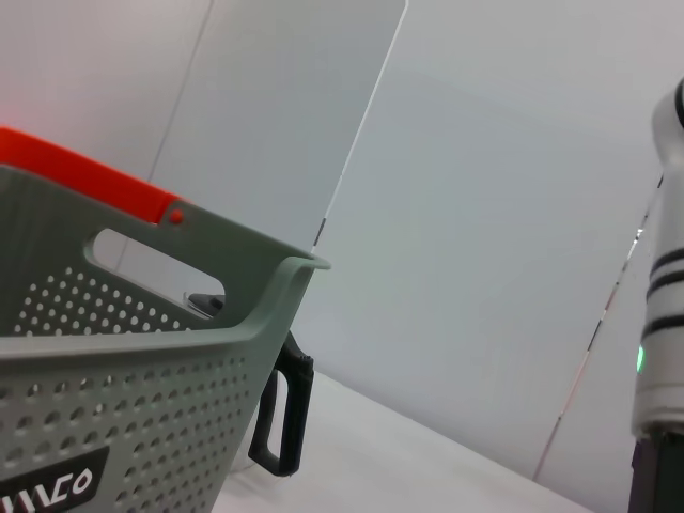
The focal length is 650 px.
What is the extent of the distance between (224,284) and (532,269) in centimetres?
52.8

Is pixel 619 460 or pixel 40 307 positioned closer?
pixel 40 307

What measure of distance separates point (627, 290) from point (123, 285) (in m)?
0.606

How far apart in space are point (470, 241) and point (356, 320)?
0.188m

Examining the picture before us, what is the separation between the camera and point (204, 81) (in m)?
0.763

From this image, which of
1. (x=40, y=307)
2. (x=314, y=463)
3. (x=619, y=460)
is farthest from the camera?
(x=619, y=460)

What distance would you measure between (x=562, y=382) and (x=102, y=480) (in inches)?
26.61

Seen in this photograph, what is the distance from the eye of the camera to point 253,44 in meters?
0.790

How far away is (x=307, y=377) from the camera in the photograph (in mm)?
489

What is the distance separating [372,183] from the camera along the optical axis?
89.6 cm

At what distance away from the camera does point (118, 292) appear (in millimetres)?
421

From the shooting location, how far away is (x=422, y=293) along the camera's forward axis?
34.08 inches

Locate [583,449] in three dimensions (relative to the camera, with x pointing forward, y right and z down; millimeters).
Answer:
(791, 298, 228)

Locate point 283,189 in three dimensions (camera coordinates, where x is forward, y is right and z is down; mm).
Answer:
(872, -69, -95)

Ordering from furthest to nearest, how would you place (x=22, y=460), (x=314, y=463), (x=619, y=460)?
(x=619, y=460) → (x=314, y=463) → (x=22, y=460)

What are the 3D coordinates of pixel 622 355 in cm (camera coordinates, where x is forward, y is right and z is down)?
(78.2, 34.2, 11.3)

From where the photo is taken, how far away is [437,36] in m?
0.877

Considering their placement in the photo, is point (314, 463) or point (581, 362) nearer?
point (314, 463)

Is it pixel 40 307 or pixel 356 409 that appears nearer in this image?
pixel 40 307

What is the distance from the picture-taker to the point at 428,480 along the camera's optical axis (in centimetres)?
65.6

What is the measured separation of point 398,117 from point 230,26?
0.254 meters

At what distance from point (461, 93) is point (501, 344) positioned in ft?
1.090

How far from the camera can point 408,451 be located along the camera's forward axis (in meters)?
0.719
